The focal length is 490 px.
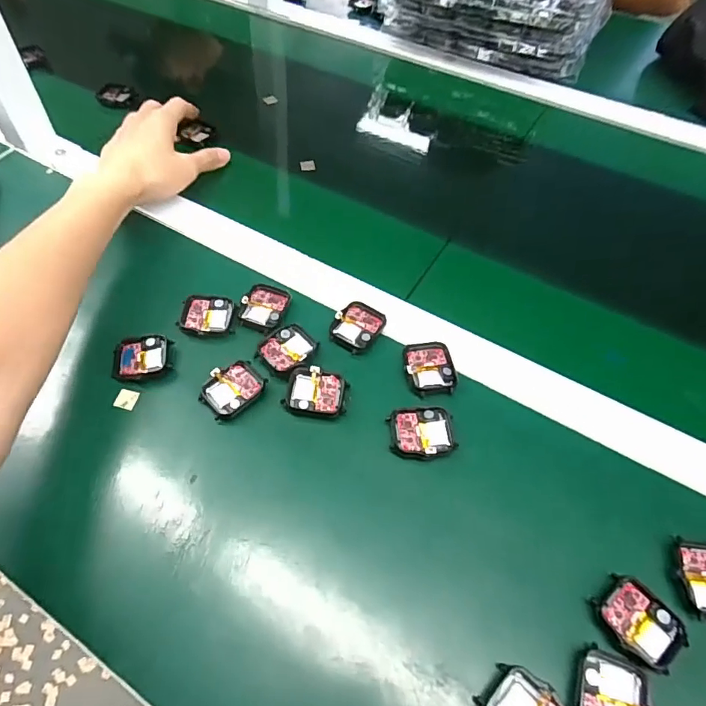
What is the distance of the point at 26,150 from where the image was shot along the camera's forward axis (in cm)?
52.0

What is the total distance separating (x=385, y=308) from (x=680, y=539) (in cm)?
26.2

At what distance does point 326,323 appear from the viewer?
1.346 feet

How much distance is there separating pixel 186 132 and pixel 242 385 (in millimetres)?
352

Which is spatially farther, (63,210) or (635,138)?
(635,138)

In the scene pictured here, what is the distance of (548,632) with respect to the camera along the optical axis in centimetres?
30.7

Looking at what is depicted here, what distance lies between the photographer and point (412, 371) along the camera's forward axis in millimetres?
389

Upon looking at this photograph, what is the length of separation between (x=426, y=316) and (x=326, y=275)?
0.10 m

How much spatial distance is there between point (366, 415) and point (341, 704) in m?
0.18

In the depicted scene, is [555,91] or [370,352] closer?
[370,352]

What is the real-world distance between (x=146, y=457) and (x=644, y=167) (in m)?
0.70

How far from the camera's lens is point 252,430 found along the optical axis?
36.1 centimetres

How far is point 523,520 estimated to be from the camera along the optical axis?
0.34m

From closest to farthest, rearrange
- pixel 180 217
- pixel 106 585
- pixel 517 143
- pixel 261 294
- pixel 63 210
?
pixel 106 585
pixel 63 210
pixel 261 294
pixel 180 217
pixel 517 143

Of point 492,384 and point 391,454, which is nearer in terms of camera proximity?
point 391,454

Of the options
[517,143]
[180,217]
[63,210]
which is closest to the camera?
[63,210]

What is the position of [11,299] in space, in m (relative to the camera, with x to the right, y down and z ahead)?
(-0.201, -0.031, 0.274)

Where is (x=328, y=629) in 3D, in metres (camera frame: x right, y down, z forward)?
(-0.017, 0.180, 0.314)

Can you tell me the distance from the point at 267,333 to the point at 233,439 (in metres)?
0.09

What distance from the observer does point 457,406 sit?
14.96 inches

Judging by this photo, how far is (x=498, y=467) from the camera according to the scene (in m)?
0.36

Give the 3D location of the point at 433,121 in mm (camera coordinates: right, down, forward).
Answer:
(123, -363, 795)

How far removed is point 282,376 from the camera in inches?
14.94
